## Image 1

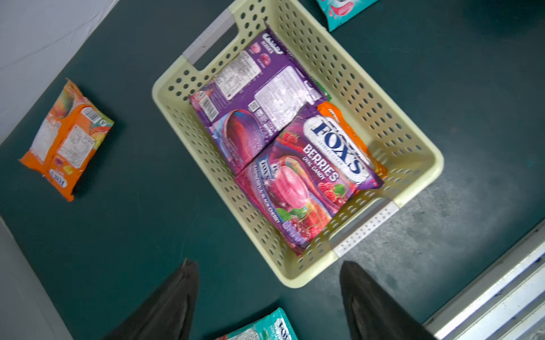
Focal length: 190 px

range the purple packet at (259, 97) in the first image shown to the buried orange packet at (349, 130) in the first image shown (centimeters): 13
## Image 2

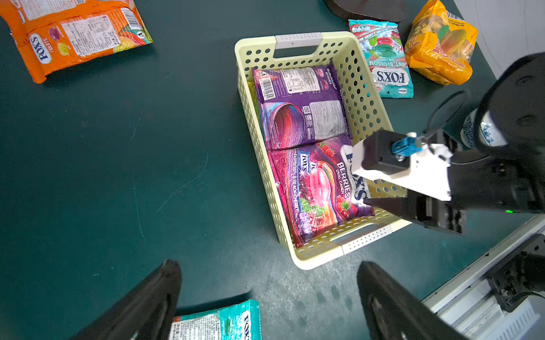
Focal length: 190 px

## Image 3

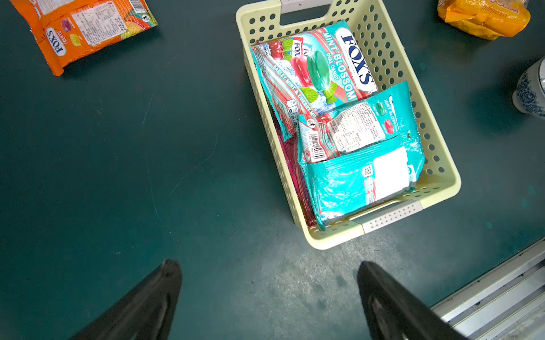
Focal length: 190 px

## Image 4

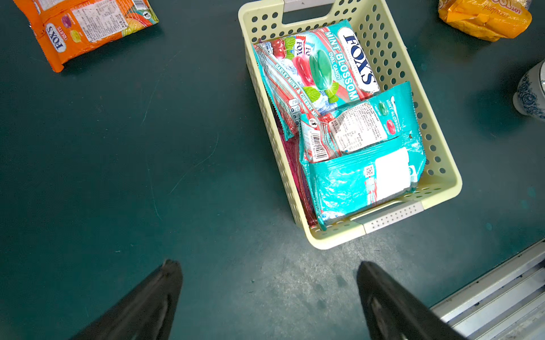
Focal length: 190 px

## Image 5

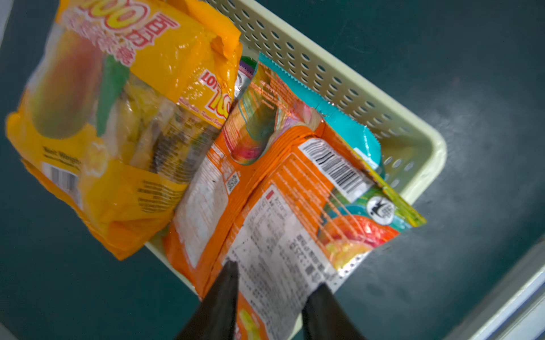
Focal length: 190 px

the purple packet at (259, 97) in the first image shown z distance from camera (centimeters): 26
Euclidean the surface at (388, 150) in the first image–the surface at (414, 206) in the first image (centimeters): 8
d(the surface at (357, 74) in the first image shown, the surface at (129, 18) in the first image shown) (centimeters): 42
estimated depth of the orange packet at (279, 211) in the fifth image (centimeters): 9
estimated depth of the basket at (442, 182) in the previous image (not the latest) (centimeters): 25
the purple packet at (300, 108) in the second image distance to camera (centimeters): 30
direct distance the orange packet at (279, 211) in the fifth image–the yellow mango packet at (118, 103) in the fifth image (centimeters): 11
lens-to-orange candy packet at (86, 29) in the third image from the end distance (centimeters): 28
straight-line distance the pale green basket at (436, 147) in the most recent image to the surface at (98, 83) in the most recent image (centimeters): 21
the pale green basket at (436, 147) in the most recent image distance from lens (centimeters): 12
